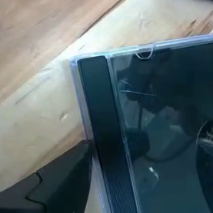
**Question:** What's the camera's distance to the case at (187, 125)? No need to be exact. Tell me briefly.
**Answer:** Estimated at 0.14 m.

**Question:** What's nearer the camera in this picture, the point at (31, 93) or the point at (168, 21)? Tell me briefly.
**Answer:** It's the point at (31, 93).

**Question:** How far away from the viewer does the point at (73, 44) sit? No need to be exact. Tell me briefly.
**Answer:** The depth is 0.11 m.

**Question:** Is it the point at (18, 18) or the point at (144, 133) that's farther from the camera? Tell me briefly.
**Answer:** I think the point at (144, 133).

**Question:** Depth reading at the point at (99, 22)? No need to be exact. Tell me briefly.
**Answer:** 0.12 m or so.

